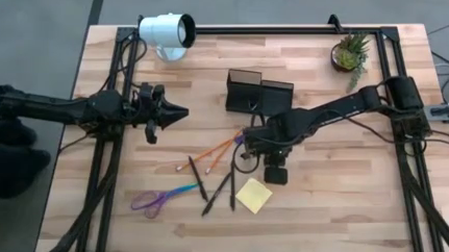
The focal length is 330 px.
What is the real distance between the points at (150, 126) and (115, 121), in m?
0.117
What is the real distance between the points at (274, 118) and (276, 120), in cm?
0.8
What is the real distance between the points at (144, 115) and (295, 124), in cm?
38.6
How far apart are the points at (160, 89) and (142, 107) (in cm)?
10.1
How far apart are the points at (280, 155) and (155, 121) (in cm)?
33.6
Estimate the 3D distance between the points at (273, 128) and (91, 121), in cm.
44.7
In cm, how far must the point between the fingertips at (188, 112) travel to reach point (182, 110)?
1.5
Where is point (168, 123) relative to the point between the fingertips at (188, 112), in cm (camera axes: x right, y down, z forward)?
-4.9, 2.6, -1.7
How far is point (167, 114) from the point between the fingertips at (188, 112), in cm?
5.8
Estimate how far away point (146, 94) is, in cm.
81.9
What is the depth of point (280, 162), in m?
0.903
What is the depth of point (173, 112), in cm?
87.0
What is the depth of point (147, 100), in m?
0.825
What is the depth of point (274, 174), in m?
0.865
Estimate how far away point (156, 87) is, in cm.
92.3
